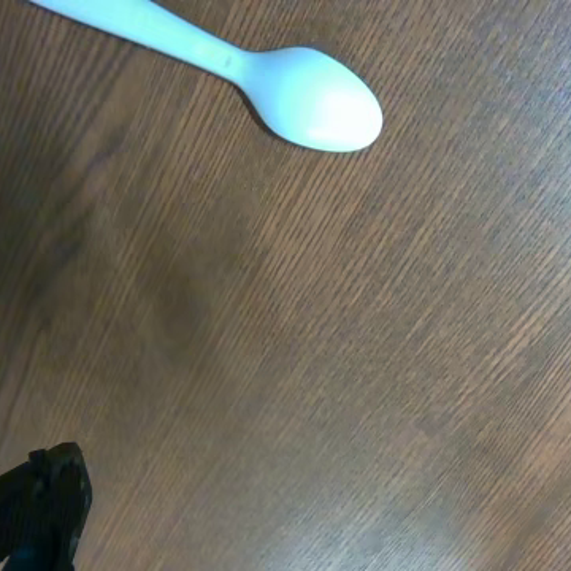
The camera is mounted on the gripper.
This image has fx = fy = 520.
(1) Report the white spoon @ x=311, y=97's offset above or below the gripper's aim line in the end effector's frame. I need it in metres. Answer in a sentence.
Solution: To bring the jaws onto the white spoon @ x=311, y=97 vertically in the wrist view, the gripper should travel 0.05 meters up.
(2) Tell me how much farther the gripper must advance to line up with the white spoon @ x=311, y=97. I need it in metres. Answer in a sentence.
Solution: The gripper's remaining advance to be level with the white spoon @ x=311, y=97 is 0.13 meters.
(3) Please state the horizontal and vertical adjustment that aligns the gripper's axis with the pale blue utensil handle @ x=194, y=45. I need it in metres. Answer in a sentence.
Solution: To line the gripper up with the pale blue utensil handle @ x=194, y=45 in its own frame, it should move 0.05 meters left and 0.07 meters up.
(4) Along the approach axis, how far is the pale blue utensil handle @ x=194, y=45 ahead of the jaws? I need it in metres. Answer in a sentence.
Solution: Measured along the approach axis, the fingertips are short of the pale blue utensil handle @ x=194, y=45 by 0.14 meters.
